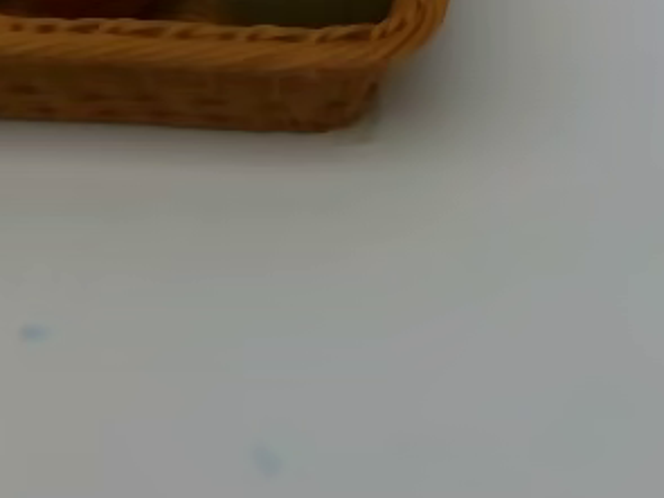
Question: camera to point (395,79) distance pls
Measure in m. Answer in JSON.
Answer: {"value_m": 0.577}

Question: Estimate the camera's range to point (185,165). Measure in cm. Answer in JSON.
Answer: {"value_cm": 54.3}

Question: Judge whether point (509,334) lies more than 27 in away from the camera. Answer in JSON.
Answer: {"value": false}

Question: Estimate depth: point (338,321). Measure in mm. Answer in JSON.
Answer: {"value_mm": 484}

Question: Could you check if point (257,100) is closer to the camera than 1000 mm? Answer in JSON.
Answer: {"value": true}

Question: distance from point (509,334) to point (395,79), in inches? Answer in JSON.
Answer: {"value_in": 5.8}

